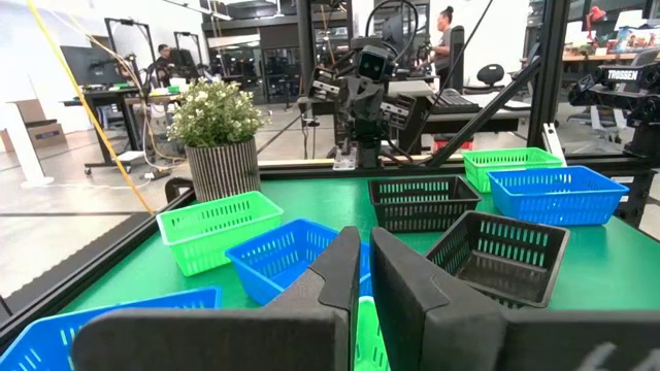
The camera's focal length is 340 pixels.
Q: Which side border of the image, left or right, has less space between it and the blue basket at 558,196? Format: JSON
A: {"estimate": "right"}
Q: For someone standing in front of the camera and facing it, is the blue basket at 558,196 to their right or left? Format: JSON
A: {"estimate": "left"}
